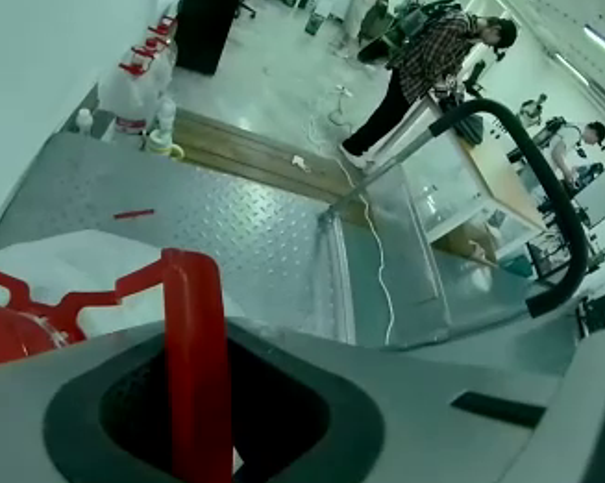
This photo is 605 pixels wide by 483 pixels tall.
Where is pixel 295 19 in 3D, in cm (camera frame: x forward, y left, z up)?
(401.3, -14.4, 378.6)

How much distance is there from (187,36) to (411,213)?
2.029m

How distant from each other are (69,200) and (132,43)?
1.114 m

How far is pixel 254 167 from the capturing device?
4.914ft

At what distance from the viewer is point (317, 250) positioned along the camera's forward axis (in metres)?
0.999

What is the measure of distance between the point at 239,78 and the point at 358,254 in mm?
1837

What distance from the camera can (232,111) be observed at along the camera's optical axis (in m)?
1.864

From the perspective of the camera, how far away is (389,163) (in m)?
0.844

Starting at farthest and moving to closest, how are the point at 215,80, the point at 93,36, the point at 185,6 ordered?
1. the point at 215,80
2. the point at 185,6
3. the point at 93,36

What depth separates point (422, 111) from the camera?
2130 millimetres

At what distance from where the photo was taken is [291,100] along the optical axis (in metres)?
2.372

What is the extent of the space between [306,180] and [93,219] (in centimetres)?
127.5

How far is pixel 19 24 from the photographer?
273 mm

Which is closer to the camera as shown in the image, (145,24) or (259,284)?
(259,284)

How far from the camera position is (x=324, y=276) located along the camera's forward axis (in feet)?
3.173

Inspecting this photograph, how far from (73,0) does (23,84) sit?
32.5 centimetres

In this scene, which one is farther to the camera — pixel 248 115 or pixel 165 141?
pixel 248 115

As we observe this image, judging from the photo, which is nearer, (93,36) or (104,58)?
(93,36)

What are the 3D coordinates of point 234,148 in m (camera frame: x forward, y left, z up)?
(1.506, 0.373, 0.528)

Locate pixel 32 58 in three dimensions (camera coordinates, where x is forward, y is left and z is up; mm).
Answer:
(371, 646, 450)

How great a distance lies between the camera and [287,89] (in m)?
2.451

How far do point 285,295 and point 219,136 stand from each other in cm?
109.9

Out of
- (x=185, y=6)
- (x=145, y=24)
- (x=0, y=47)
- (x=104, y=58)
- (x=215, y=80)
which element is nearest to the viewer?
(x=0, y=47)
